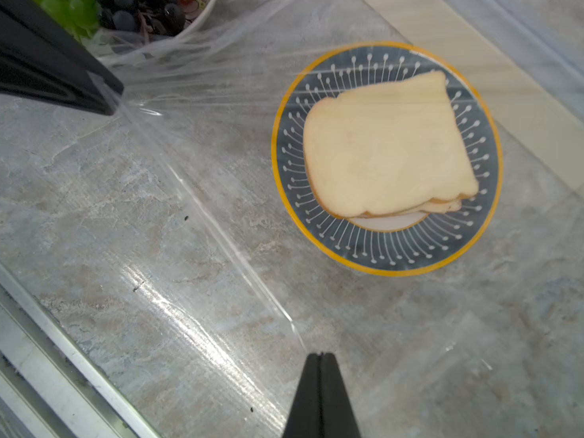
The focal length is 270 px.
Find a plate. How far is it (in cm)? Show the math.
Location: (408, 244)
Endpoints: (273, 164), (501, 153)
Size in pixels = sqrt((501 - 273)**2 + (164 - 153)**2) = 228 px
Real size ~ 21.7 cm
Depth = focal length * real size / size in pixels = 270 * 21.7 / 228 = 25.7 cm
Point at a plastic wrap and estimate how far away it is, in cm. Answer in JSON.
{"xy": [408, 330], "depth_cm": 24.6}
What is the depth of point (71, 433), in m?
0.207
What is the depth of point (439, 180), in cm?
23.7
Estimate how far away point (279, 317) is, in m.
0.238
